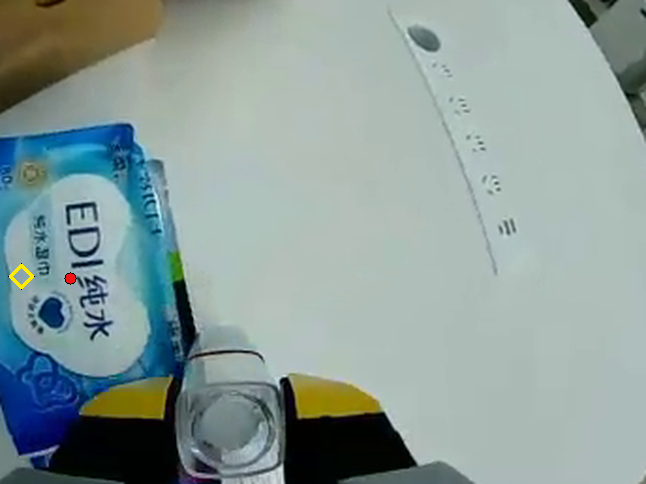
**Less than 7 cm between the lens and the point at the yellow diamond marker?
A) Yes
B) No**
B

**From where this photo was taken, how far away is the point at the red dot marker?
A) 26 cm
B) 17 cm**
B

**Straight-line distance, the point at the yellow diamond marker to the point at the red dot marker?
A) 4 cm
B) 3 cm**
B

